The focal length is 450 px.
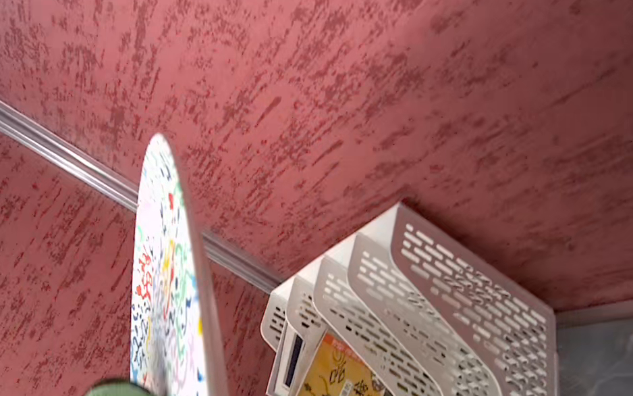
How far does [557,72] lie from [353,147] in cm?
20.4

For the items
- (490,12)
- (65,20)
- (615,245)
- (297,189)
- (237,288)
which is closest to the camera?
(490,12)

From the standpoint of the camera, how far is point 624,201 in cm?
52.1

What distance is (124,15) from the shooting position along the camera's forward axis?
505 mm

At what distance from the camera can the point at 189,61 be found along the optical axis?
53.0cm

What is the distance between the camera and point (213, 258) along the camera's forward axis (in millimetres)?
853

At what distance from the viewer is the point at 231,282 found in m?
0.868

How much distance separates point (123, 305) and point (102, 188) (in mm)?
205

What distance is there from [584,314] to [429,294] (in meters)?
0.234

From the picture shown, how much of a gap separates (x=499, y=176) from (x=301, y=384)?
350 millimetres

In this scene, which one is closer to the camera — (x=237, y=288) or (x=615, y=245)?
(x=615, y=245)

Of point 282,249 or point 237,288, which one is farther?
point 237,288

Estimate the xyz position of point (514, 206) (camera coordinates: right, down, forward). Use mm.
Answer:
(213, 14, 569)

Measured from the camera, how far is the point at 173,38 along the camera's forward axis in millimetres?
510

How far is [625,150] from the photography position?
0.478 metres

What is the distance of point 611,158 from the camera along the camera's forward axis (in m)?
0.488

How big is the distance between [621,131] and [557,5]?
0.443 feet

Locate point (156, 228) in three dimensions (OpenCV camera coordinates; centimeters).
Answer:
(-6.3, 1.1, 16.8)

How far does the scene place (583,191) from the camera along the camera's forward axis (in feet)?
1.730

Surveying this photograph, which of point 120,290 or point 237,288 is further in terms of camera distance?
point 237,288

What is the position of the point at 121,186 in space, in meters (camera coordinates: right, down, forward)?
(-0.358, -0.022, 0.787)

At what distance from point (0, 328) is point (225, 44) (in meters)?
0.537

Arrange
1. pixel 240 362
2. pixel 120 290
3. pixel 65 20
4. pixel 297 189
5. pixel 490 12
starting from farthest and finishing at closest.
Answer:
pixel 240 362, pixel 120 290, pixel 297 189, pixel 65 20, pixel 490 12
